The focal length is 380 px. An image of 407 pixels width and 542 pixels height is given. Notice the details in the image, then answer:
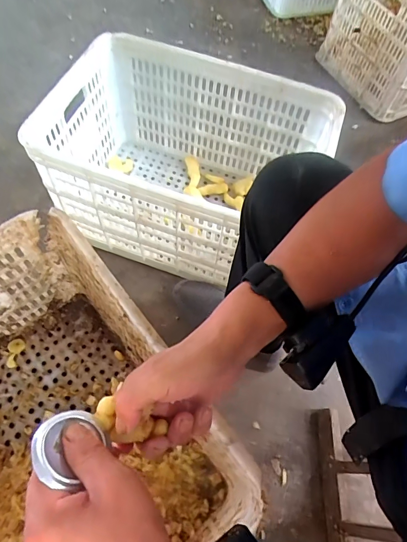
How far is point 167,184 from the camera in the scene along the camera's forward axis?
969 mm

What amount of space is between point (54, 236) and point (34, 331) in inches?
10.04

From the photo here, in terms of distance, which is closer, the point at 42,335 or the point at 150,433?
the point at 150,433

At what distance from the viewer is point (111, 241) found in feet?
2.780

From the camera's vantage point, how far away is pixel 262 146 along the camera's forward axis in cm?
91.4

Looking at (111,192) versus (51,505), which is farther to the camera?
(111,192)

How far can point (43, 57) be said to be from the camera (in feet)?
3.605

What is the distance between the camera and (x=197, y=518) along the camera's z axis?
2.105 ft

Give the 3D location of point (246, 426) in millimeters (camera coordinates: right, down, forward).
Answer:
(82, 297, 729)

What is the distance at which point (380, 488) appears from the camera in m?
0.423

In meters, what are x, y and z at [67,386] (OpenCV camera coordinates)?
(-0.258, 0.220, 0.728)

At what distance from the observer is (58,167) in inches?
25.33

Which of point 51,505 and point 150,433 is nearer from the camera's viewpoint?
point 51,505

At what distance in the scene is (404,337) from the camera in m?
0.372

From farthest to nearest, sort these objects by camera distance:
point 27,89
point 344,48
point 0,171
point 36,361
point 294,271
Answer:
point 344,48 > point 27,89 > point 0,171 > point 36,361 > point 294,271

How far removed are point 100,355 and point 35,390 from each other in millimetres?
131

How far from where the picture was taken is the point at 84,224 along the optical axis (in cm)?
80.5

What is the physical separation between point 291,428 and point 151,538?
55.0 cm

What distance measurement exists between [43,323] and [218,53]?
101.1 cm

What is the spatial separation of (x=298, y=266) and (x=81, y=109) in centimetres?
66.3

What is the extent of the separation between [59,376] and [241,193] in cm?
57.5

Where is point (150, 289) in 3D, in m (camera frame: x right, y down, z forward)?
(-0.118, 0.042, 0.855)

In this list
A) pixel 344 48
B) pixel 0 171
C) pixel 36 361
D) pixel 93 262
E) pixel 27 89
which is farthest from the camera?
pixel 344 48
